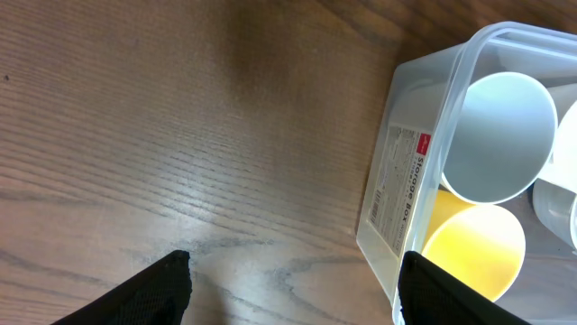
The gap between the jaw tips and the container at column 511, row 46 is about 16.1 cm.
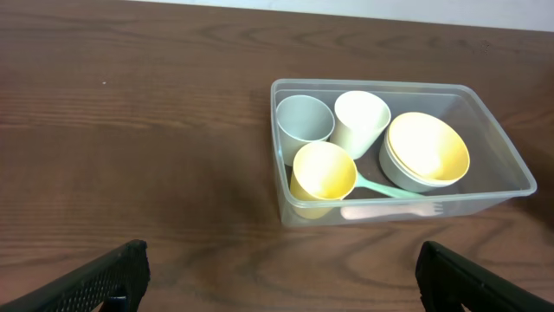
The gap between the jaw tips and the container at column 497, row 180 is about 40.4 cm.
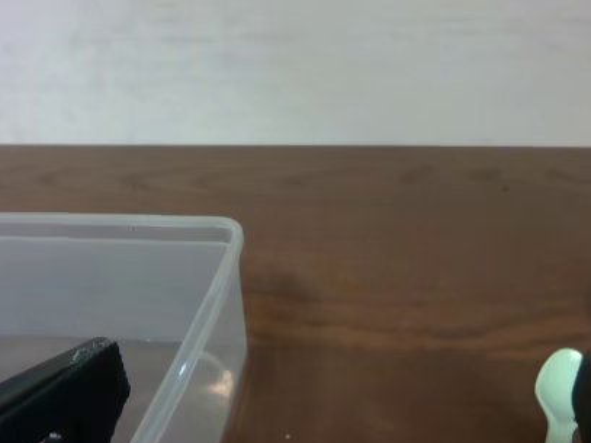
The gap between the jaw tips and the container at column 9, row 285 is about 31.9 cm.
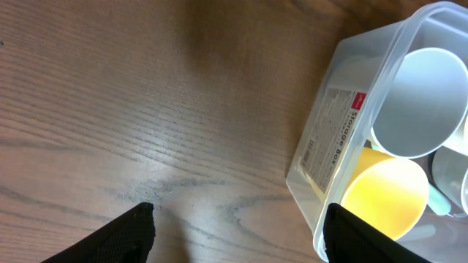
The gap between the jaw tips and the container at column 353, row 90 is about 13.8 cm.
